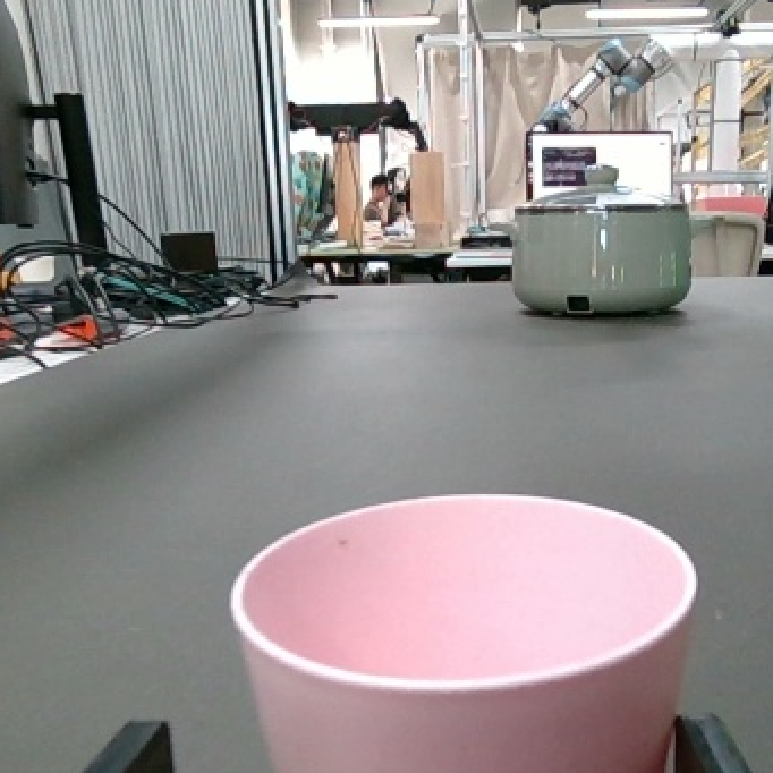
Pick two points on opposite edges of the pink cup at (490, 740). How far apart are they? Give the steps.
Actual span ≈ 5.9 cm
Endpoints: (266, 740), (669, 740)
Span in the image = 669 - 266 = 403 px
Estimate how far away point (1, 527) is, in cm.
41.9
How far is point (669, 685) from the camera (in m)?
0.13
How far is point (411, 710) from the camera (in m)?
0.11
